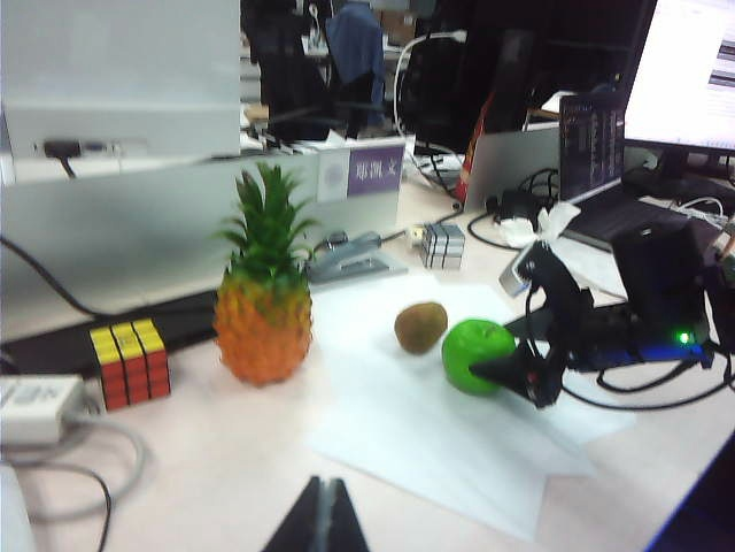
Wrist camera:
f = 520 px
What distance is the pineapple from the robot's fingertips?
0.413 meters
